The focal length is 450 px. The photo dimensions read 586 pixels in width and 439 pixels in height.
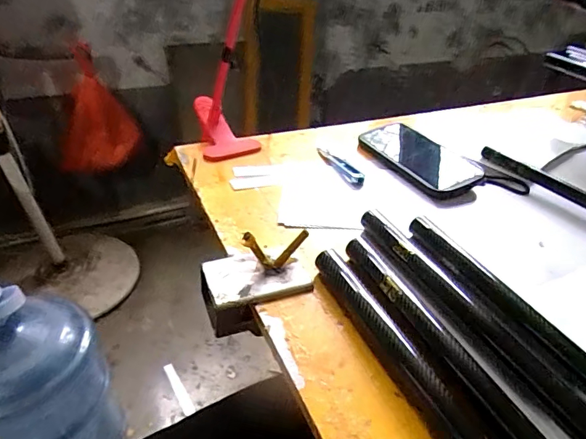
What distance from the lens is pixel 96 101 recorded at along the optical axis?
137.0cm

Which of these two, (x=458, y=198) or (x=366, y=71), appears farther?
(x=366, y=71)

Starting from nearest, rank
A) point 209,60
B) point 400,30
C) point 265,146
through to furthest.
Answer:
1. point 265,146
2. point 209,60
3. point 400,30

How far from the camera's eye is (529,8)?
1.656 metres

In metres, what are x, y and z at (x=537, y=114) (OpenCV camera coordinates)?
(0.406, -0.174, 0.714)

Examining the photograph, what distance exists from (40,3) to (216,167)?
1057 mm

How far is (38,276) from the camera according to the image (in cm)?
133.0

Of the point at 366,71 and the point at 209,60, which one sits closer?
the point at 209,60

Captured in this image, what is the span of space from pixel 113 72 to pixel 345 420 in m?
1.420

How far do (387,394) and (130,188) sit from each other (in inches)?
57.62

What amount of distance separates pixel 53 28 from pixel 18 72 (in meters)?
0.156

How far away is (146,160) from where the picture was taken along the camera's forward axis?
156.0 cm

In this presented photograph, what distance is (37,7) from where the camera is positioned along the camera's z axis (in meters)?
1.250

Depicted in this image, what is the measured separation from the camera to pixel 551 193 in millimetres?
495

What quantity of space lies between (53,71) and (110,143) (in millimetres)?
237

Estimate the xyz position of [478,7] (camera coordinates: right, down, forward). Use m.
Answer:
(0.735, -0.839, 1.719)

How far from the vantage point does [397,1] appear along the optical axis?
165.2 centimetres

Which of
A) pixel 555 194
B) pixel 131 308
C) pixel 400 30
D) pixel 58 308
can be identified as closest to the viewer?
pixel 555 194

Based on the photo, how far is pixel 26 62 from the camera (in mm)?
1250

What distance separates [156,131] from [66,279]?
539 mm

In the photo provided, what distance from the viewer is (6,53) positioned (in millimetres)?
1216

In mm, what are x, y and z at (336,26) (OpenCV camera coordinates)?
(166, -737, 1693)

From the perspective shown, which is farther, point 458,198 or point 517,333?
point 458,198
